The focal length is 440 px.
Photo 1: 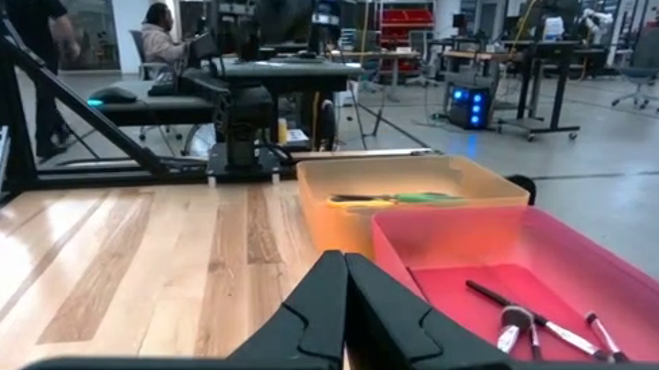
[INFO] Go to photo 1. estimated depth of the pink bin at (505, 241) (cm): 49
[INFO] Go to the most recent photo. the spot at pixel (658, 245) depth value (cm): 236
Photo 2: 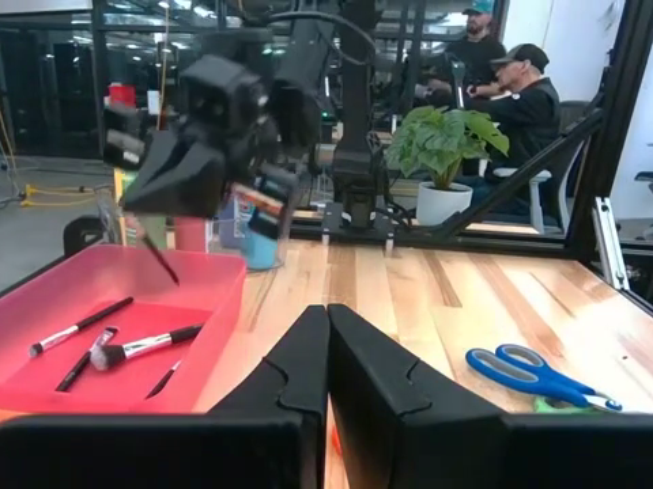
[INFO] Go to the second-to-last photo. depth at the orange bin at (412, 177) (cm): 69
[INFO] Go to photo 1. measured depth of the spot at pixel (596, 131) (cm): 484
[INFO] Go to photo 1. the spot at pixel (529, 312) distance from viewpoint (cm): 38
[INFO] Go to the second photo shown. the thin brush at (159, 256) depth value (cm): 50
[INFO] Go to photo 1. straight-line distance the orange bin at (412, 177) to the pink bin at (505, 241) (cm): 22
